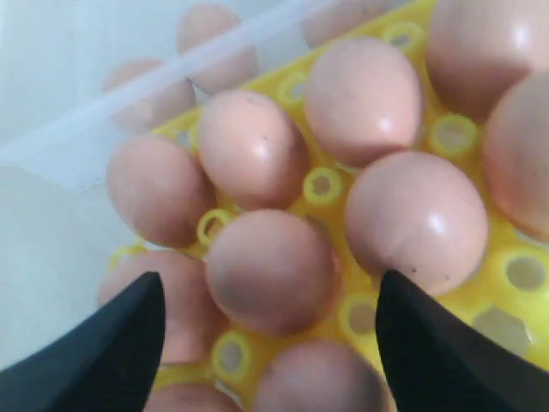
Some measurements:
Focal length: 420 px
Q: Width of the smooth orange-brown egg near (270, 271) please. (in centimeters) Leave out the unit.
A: 4.2
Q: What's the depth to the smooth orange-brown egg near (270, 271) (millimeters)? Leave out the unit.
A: 127
